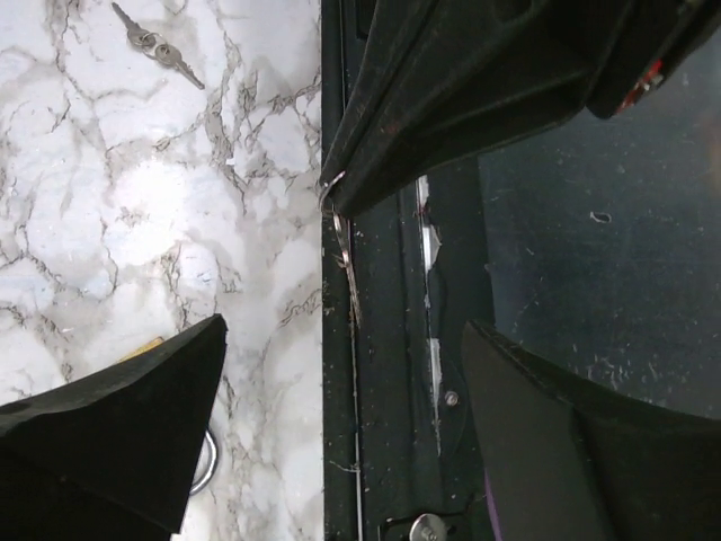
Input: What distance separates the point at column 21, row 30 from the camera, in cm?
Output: 32.0 cm
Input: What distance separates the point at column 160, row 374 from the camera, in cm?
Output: 10.0 cm
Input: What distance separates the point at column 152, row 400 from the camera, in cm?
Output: 9.7 cm
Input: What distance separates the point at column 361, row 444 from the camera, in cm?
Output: 33.4 cm
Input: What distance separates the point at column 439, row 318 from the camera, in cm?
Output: 36.8 cm
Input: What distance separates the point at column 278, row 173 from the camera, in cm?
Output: 35.5 cm
